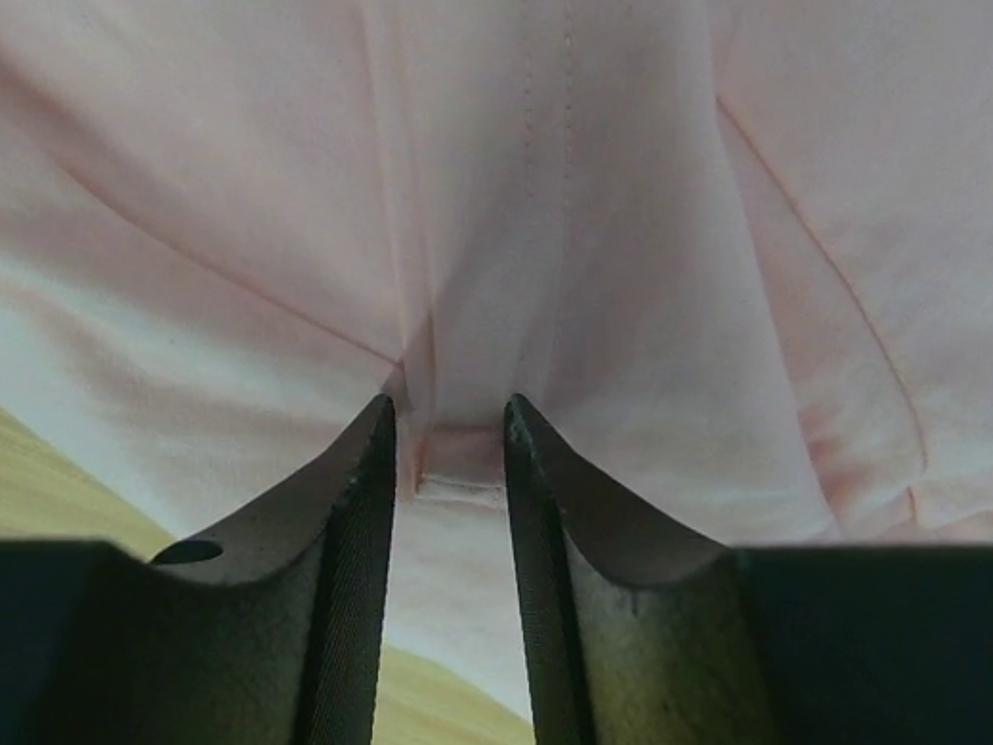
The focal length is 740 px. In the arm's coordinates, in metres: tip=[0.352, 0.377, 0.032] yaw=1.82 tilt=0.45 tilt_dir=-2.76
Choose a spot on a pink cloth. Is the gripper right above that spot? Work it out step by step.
Pink cloth: at (669, 151)
Spot straight below the gripper: (450, 416)
Gap right in the picture ≈ 0.037 m
Gap up in the picture ≈ 0.053 m
Picture right, in the arm's axes = (cos(yaw), sin(yaw)) = (cos(1.82), sin(1.82)) = (-0.247, 0.969)
Picture up, in the arm's axes = (-sin(yaw), cos(yaw)) = (-0.969, -0.247)
Move = gap right × picture right + gap up × picture up = 0.037 × (-0.247, 0.969) + 0.053 × (-0.969, -0.247) = (-0.060, 0.023) m
Target = tip + move = (0.352, 0.377) + (-0.060, 0.023) = (0.292, 0.400) m
Length of the move = √((-0.060)² + 0.023²) = 0.064 m
Lined up (within 0.02 m)? 0.064 ≥ 0.02, so no
